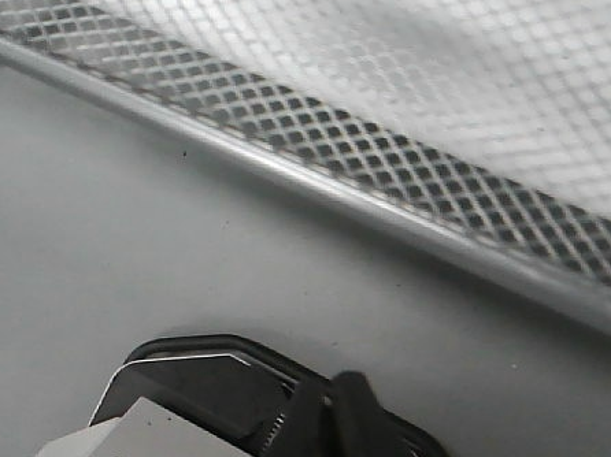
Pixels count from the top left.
**Is the camera closer to point x=471, y=446 than to point x=18, y=182? True or false?**
True.

**Is the camera closer to point x=30, y=129 than to point x=65, y=6? True or false?**
False.

**Give the 3D distance separating point x=37, y=426 and point x=18, y=182. A rough figure will do. Spell it out.**
Thirty-eight centimetres.

**Give me the range from the camera to point x=37, y=426. A rough figure will do. Spell it out.**
One hundred five centimetres.

